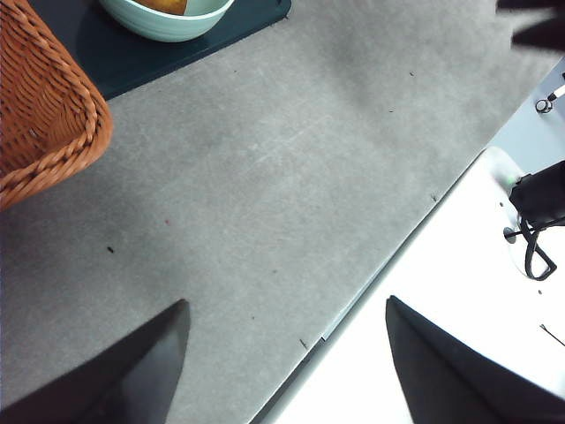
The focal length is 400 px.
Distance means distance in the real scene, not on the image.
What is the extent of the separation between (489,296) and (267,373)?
252mm

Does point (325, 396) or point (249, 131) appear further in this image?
point (249, 131)

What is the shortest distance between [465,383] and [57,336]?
250mm

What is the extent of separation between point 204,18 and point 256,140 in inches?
4.10

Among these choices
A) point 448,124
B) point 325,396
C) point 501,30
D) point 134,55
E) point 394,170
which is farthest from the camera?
point 501,30

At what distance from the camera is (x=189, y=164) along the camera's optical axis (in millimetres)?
323

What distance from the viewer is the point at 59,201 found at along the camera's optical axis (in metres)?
0.273

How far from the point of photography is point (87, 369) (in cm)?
8.2

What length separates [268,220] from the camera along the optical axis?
337 mm

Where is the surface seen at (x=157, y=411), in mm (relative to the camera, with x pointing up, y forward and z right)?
(-49, 99, -32)

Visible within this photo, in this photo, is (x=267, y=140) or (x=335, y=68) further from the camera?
(x=335, y=68)

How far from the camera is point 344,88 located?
1.402 feet

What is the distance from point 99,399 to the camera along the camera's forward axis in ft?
0.242

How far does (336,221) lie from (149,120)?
0.181 meters

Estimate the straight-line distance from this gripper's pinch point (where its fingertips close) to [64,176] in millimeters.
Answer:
169

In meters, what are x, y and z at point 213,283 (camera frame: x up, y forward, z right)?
(-0.054, 0.300, -0.057)

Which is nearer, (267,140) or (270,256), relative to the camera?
(270,256)

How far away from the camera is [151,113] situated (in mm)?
324

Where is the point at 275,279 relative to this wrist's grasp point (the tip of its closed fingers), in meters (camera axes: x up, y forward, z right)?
(-0.024, 0.199, -0.012)

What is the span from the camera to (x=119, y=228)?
0.933 ft

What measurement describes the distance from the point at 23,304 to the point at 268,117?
24.0 cm

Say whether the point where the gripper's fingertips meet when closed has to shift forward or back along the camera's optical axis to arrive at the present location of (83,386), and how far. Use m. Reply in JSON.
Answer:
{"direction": "back", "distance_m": 0.047}

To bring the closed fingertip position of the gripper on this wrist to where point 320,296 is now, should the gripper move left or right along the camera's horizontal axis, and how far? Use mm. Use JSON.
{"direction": "right", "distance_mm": 25}

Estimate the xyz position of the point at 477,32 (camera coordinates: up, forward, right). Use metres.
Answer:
(0.259, 0.578, 0.270)

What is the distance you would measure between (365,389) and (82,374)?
0.285 m

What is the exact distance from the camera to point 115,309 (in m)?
0.267

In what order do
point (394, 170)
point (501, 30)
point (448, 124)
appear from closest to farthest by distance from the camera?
point (394, 170), point (448, 124), point (501, 30)
